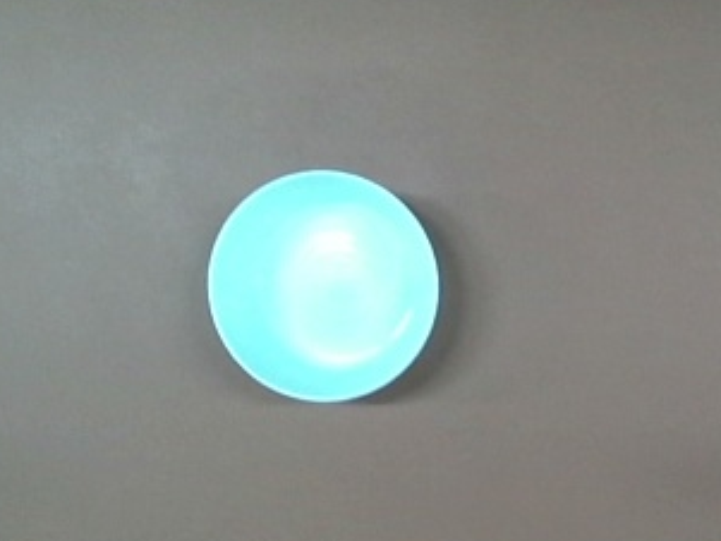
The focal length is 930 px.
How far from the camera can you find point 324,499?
0.529 metres

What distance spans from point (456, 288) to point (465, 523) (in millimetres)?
133

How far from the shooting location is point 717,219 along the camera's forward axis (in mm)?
496

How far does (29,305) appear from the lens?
22.12 inches

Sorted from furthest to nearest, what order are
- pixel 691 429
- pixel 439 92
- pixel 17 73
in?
1. pixel 17 73
2. pixel 439 92
3. pixel 691 429

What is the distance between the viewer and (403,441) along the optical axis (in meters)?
0.523

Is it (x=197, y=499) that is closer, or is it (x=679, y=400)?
(x=679, y=400)

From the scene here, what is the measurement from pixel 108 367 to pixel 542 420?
0.248 meters

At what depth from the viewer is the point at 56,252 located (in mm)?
560

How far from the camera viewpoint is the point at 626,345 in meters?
0.502

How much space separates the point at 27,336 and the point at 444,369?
0.238 m

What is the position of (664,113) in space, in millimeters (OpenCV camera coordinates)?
(168, -88, 503)

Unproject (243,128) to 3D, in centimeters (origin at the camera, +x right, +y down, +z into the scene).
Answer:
(-6.3, -7.9, 54.5)

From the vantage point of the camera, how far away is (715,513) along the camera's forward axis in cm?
48.9

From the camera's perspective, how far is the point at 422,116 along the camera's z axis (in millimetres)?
527

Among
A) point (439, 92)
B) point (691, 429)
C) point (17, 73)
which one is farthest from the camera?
point (17, 73)

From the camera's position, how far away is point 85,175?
55.9 cm

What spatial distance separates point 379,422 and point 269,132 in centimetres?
17.4

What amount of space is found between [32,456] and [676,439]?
36.7 cm

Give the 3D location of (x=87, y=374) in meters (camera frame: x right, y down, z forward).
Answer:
(-0.153, 0.061, 0.555)

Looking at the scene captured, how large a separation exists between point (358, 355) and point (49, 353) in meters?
0.178

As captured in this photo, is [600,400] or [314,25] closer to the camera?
[600,400]

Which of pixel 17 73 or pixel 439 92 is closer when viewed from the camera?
pixel 439 92
